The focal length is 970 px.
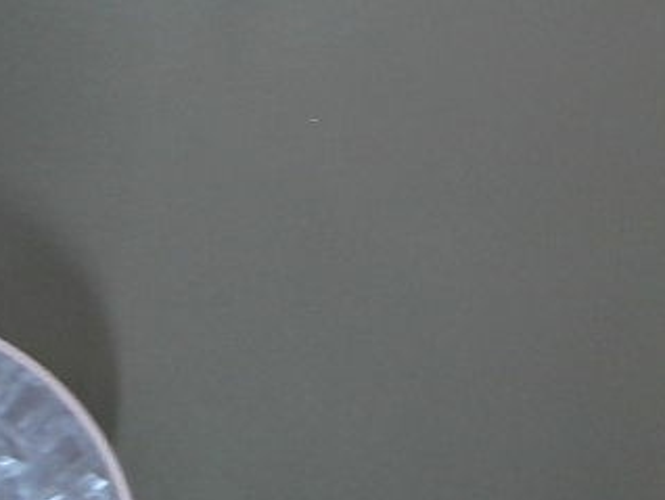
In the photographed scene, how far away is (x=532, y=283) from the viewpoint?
0.47 m

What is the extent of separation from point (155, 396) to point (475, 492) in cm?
15.9

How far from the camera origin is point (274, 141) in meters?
0.44

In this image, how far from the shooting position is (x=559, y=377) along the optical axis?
0.48m

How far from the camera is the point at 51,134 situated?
41.2 centimetres

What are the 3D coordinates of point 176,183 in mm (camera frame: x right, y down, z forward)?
(-70, -30, 428)

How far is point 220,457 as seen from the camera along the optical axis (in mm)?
441

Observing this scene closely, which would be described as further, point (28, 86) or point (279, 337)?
point (279, 337)

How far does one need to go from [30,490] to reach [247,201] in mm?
157

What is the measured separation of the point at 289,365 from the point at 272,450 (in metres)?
0.04

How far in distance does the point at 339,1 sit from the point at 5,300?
0.661 feet

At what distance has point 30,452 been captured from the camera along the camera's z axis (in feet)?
1.15

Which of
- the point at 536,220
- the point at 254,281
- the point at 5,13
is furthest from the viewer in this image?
the point at 536,220

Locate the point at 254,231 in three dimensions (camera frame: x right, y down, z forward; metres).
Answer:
(-0.036, -0.009, 0.438)

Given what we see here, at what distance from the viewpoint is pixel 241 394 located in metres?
0.44

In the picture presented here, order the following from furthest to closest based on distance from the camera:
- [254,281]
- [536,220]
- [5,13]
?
1. [536,220]
2. [254,281]
3. [5,13]

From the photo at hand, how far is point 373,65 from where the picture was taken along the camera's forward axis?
1.463ft

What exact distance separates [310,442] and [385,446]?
36 mm

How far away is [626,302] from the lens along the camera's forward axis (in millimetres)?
486

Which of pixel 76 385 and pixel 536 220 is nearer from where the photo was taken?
pixel 76 385

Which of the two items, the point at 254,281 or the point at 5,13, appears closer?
the point at 5,13

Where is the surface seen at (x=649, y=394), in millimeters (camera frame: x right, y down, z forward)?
(152, 70, 493)

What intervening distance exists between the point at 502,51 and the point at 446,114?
0.132 ft
